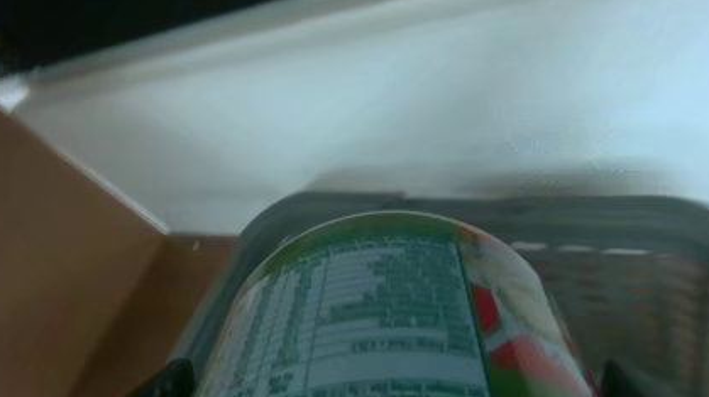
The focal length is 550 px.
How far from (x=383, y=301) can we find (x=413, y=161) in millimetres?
556

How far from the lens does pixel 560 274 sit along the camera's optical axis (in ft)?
1.44

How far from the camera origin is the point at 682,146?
1.479 feet

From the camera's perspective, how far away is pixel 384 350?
0.224ft

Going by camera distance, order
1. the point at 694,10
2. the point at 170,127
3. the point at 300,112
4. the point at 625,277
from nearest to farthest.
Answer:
the point at 694,10 < the point at 625,277 < the point at 300,112 < the point at 170,127

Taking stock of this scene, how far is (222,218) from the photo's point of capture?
99.2cm

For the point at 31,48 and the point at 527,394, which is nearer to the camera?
the point at 527,394

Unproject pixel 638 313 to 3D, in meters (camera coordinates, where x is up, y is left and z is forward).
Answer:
(-0.097, -0.238, 0.440)

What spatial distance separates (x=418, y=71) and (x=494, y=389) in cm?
45.6

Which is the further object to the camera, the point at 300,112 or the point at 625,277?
the point at 300,112

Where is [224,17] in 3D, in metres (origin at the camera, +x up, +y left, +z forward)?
(0.197, 0.139, 0.606)

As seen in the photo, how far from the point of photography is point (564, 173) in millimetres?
542

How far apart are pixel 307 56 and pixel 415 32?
4.96 inches

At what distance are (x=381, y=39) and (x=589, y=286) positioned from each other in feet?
0.91

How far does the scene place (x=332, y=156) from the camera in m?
0.68

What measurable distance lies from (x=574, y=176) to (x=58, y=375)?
0.93m

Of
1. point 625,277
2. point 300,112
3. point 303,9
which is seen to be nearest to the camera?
point 625,277

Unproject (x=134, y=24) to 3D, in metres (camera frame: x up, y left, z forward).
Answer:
(0.214, 0.267, 0.692)

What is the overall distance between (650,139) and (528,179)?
0.14 metres

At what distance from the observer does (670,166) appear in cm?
47.6

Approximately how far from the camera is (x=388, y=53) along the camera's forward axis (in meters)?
0.49

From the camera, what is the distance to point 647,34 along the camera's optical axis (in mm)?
375

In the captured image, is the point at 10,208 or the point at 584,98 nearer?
the point at 584,98
